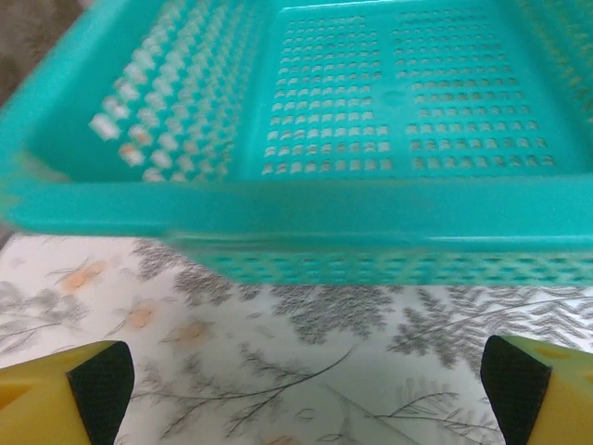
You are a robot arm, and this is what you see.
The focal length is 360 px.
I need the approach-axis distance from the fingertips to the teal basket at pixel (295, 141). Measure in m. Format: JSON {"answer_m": 0.165}
